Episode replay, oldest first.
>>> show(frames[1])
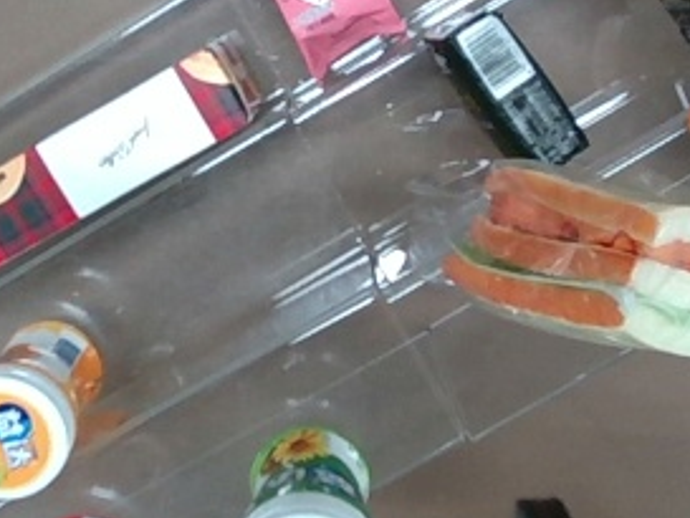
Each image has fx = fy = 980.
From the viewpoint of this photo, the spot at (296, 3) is 18 inches away.
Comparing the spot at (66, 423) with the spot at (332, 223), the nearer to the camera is the spot at (66, 423).
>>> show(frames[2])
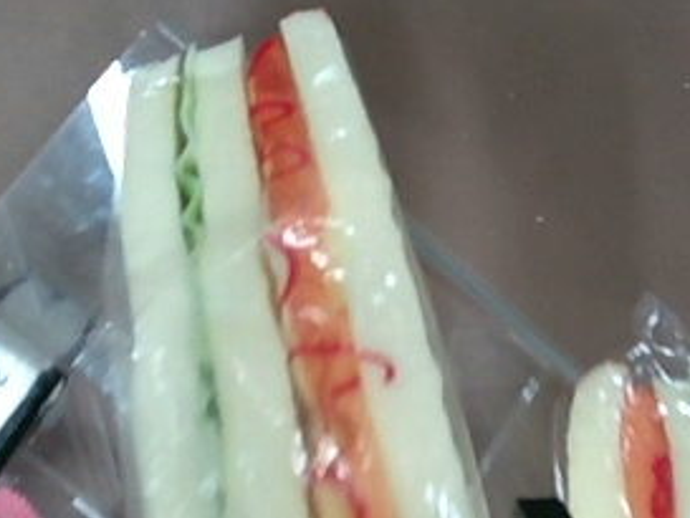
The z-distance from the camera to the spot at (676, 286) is 15 inches.
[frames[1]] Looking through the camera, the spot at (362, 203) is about 22 inches away.
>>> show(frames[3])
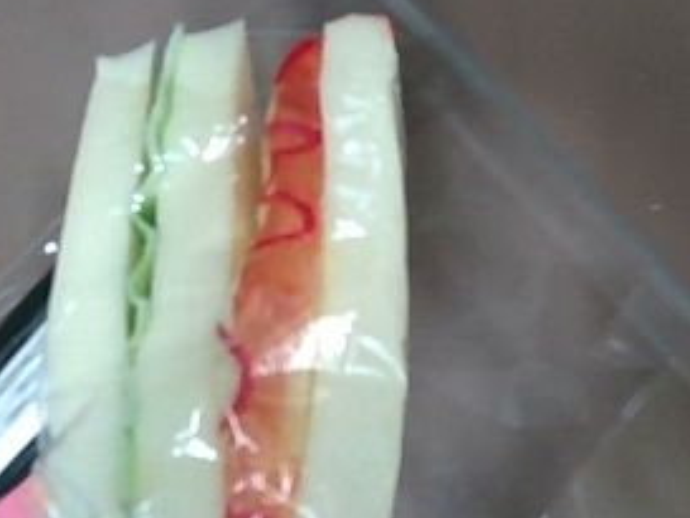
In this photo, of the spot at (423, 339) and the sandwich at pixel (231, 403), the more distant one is the spot at (423, 339).
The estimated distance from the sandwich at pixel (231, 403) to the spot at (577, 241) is 11 inches.
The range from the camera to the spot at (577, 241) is 15 inches.
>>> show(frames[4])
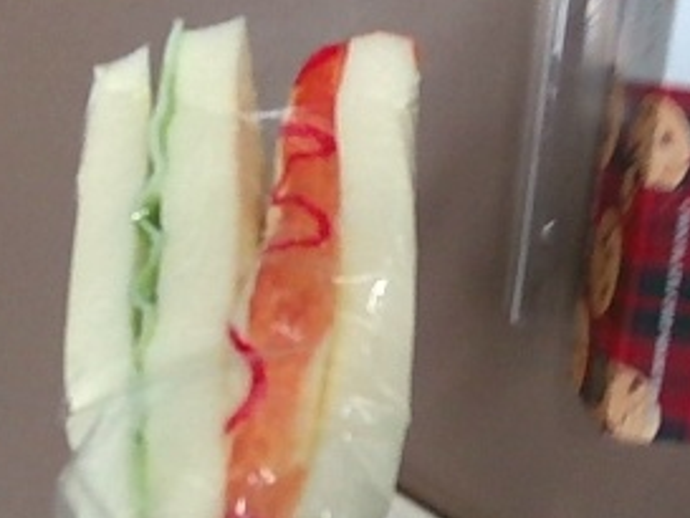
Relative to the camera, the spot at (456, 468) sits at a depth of 21 inches.
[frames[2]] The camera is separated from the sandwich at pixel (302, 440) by 6 inches.
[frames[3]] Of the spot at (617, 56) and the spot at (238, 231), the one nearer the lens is the spot at (238, 231).
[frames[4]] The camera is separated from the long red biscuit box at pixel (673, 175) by 15 inches.
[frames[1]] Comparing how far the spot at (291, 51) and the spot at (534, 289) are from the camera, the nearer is the spot at (534, 289).
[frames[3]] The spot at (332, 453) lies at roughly 4 inches from the camera.
